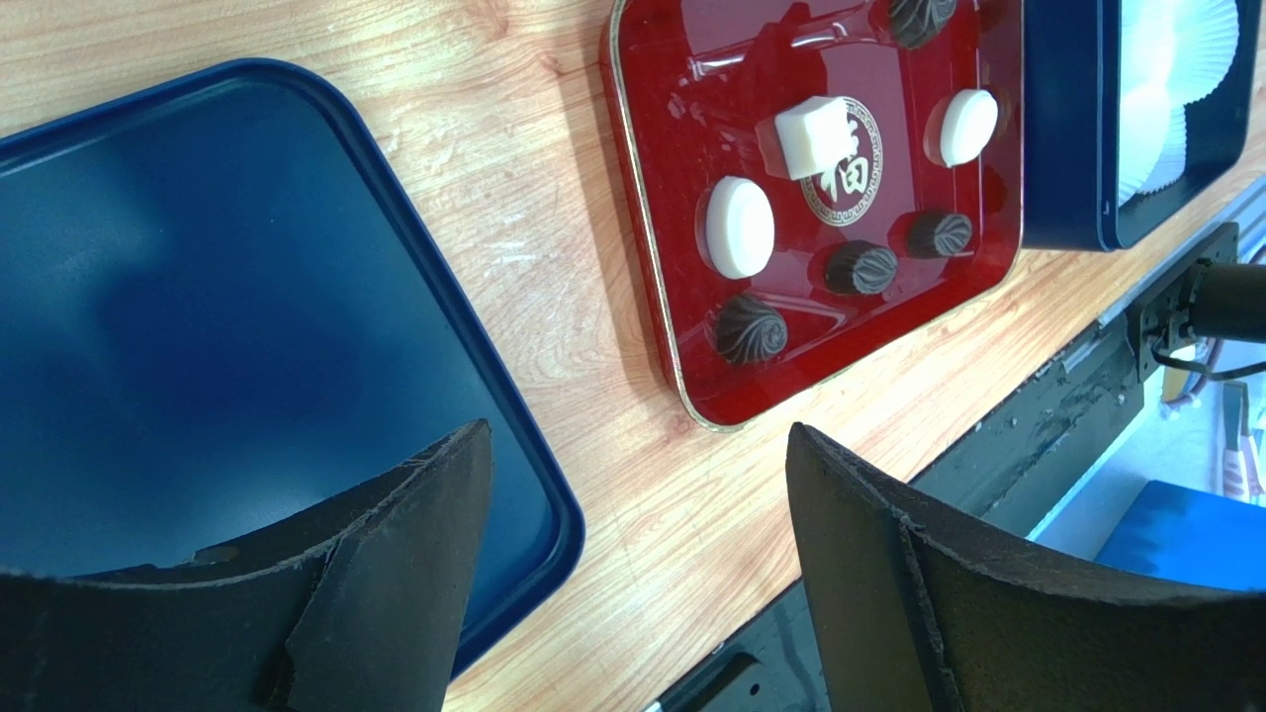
Question: Give three numbers, x, y, z, in m: the position of the dark round relative to the camera, with axes x right, y down, z forward.
Answer: 0.043, -0.013, 0.254

